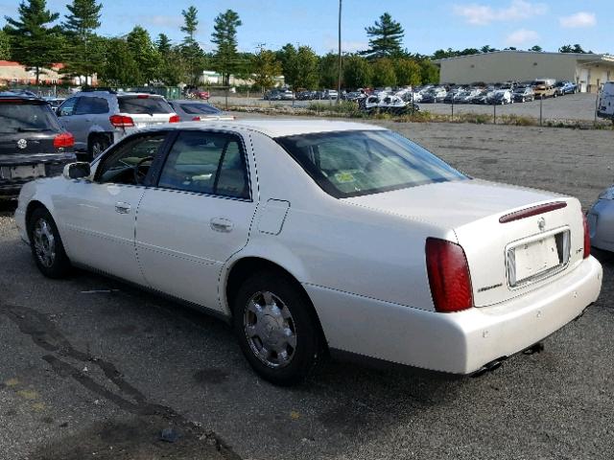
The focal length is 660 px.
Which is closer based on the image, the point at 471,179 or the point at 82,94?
the point at 471,179

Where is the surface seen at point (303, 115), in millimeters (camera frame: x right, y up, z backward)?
(-207, 7071, -40812)

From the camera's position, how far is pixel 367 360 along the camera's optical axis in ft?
11.0

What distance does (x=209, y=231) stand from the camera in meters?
3.98

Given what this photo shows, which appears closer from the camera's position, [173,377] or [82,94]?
[173,377]

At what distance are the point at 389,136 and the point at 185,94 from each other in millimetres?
65061

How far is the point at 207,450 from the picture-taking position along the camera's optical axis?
3.13 m

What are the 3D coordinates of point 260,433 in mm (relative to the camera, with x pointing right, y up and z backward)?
(-231, -1013, -3289)

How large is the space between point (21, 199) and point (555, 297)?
484cm

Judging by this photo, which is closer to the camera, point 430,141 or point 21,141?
point 21,141

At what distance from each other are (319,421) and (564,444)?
119cm

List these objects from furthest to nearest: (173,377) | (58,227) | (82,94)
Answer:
(82,94) > (58,227) > (173,377)

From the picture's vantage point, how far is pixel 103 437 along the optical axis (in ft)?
10.6

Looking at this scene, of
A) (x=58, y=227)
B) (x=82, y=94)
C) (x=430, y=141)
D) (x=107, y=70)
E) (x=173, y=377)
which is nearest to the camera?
(x=173, y=377)

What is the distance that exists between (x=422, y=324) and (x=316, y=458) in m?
0.79

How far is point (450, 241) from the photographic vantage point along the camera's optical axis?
305 centimetres

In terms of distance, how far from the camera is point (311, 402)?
3.62 m

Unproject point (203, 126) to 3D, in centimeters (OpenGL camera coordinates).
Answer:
(-70, 70, -446)

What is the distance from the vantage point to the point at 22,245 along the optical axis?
7152 millimetres

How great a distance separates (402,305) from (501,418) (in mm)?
889

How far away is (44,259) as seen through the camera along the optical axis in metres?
5.87

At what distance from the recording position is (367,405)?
3.58m

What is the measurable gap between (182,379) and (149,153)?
183cm
